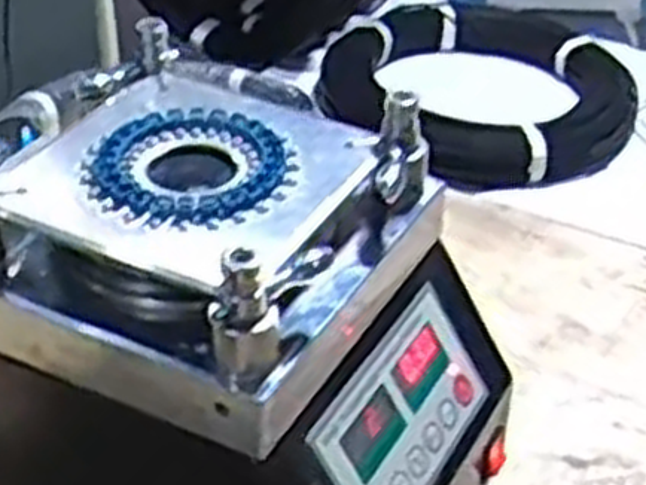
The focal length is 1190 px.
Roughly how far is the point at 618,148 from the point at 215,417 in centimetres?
75.9

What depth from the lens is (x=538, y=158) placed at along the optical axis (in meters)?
1.164

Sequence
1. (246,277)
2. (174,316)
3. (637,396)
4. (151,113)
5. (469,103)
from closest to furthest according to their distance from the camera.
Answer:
(246,277), (174,316), (151,113), (637,396), (469,103)

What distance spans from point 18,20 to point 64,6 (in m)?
0.092

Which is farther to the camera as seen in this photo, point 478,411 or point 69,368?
point 478,411

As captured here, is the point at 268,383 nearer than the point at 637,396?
Yes

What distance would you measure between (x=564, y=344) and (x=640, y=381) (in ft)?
0.221

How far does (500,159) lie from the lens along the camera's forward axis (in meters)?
1.173

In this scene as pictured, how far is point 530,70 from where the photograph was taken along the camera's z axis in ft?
4.411

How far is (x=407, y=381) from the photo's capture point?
2.292 feet

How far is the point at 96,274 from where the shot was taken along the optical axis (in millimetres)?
635

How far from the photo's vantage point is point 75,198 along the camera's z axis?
641 millimetres

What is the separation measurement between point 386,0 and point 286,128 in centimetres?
89.0

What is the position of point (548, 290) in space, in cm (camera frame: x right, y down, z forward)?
(19.0, 4.1, 99.4)

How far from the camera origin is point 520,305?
98.8cm

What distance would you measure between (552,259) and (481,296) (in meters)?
0.077

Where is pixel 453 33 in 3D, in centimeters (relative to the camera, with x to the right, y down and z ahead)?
(15.5, -24.9, 140.0)

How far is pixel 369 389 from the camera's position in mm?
669

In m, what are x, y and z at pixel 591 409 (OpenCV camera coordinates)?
(0.205, 0.128, 0.898)

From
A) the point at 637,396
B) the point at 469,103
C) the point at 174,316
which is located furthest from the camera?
the point at 469,103

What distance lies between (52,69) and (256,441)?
1.045 m

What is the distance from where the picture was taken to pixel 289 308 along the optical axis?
62.8cm

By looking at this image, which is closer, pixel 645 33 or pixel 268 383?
pixel 268 383
